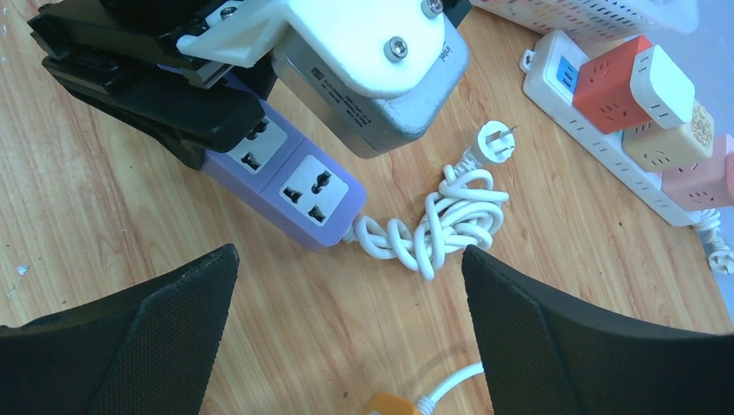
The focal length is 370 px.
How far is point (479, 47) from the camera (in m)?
0.372
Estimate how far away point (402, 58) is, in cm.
8.6
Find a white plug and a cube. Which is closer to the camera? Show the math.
White plug: pixel (490, 150), depth: about 29.3 cm
Cube: pixel (605, 103), depth: about 35.7 cm
Comparison: 29.3 < 35.7
Answer: white plug
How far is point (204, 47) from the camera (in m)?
0.105
